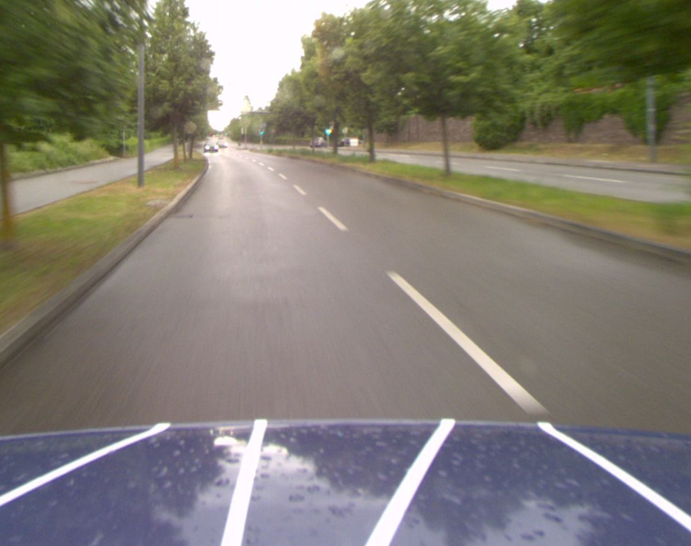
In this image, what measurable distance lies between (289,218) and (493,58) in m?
8.08

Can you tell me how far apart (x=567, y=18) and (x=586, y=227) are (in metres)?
3.29

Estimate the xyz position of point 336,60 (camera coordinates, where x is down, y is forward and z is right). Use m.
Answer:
(-9.45, 23.76, -0.45)

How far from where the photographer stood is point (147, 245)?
860 centimetres

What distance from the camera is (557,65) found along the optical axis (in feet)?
123

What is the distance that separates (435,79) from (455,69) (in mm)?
1783

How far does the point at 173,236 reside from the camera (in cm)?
970

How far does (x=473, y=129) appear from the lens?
42007 millimetres

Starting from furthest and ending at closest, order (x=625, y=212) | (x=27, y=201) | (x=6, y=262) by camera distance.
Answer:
(x=27, y=201), (x=625, y=212), (x=6, y=262)

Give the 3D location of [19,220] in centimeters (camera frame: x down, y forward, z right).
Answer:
(-90, 986, -625)

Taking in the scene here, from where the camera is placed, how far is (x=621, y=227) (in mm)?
9295

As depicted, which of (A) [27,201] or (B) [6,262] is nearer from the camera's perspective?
(B) [6,262]

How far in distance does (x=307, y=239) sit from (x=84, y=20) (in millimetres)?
4941

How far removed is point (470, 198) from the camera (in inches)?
519

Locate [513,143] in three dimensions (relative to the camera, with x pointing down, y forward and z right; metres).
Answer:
(-9.27, 40.51, 11.63)

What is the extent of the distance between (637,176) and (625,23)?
1311 centimetres

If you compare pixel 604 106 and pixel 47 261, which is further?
pixel 604 106

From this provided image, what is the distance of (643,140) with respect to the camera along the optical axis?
3012cm

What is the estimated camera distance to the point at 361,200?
45.5 feet

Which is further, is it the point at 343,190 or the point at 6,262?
the point at 343,190

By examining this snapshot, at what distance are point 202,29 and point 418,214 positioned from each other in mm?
18034

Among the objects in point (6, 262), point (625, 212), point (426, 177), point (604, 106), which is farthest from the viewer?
point (604, 106)

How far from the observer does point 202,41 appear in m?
23.9
